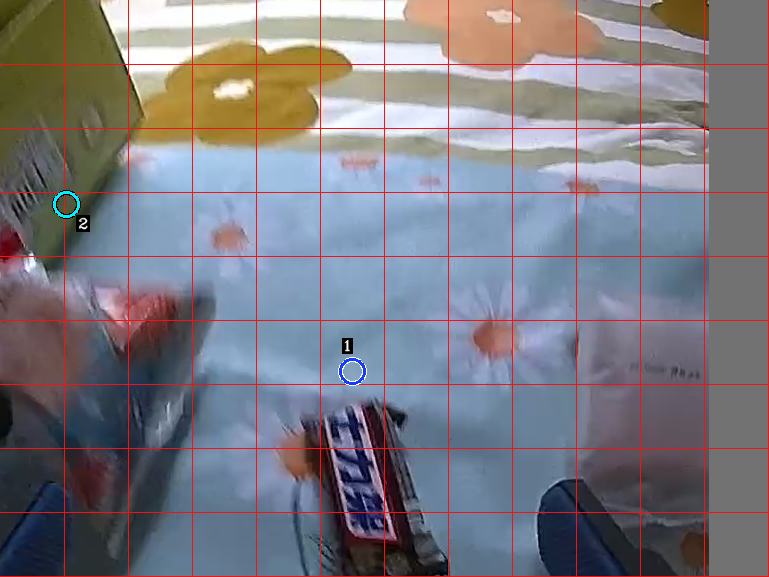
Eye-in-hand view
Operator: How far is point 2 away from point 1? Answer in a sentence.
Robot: Point 2 and point 1 are 18.4cm apart.
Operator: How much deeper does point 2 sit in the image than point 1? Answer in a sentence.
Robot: Point 2 is more remote from the camera than point 1 by 4.8cm.
